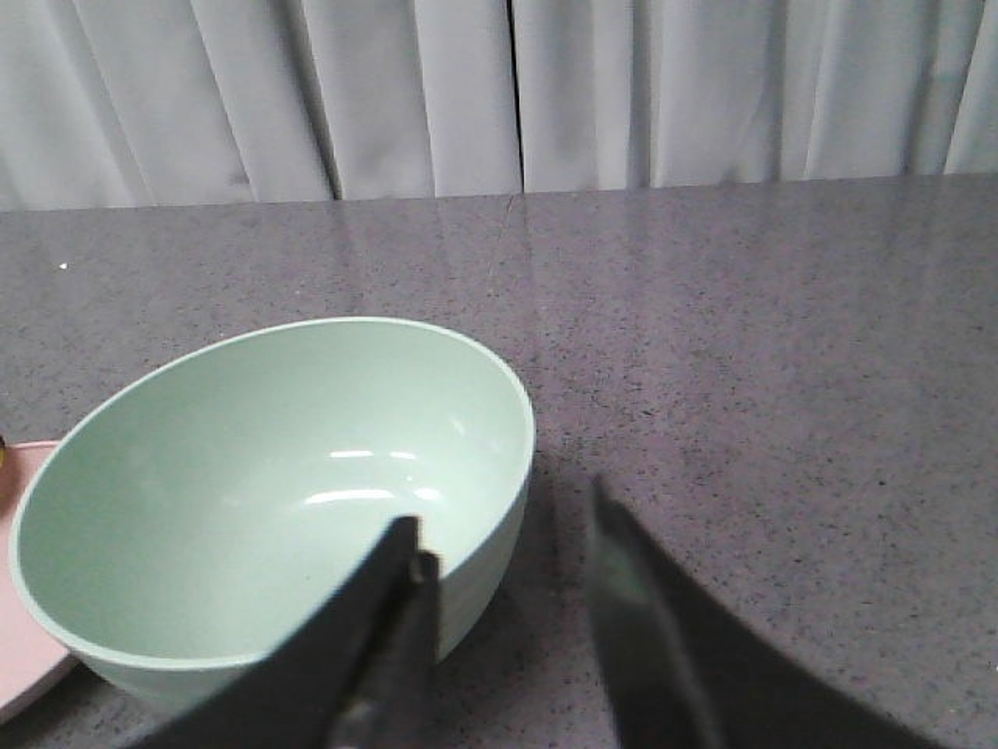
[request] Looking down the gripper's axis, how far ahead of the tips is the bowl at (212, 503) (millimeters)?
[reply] 226 mm.
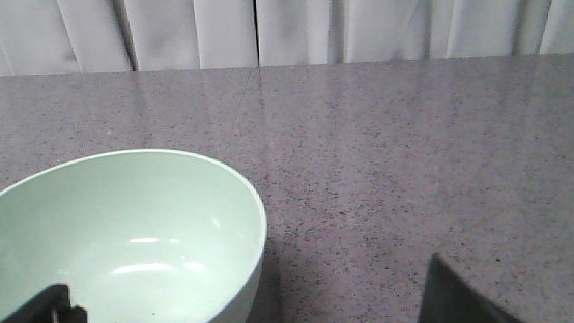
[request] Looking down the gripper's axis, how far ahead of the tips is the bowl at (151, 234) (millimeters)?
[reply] 262 mm.
